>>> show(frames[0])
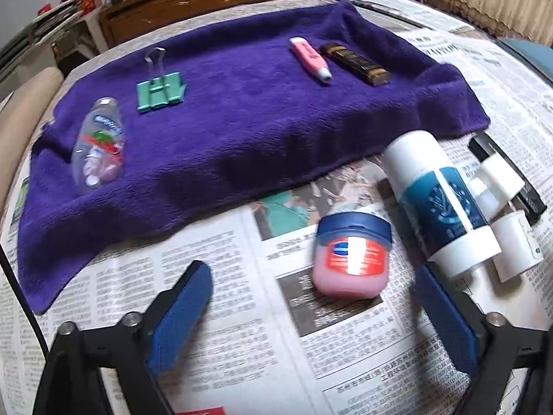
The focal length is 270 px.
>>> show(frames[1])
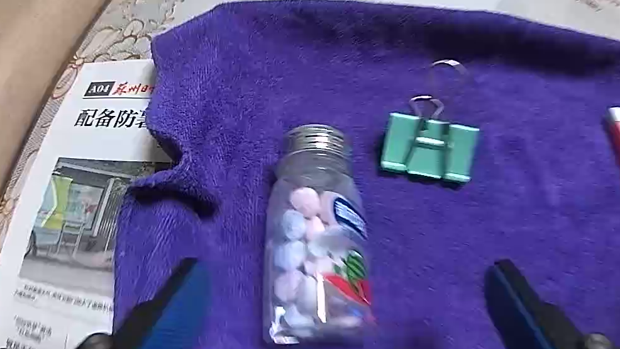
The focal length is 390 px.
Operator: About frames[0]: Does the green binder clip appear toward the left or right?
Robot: Left
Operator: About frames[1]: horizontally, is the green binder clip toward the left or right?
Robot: Right
